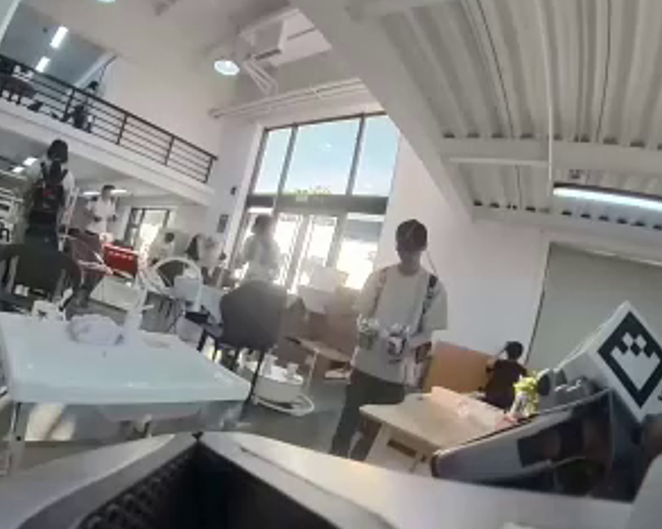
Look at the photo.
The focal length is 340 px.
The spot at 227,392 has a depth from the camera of 0.9 m.
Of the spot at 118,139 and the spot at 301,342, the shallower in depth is the spot at 301,342.
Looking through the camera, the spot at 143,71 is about 5.8 m away.
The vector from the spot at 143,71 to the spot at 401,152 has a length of 5.3 m.
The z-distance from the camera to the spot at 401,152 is 5.9 m.
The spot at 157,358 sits 1.0 m from the camera.
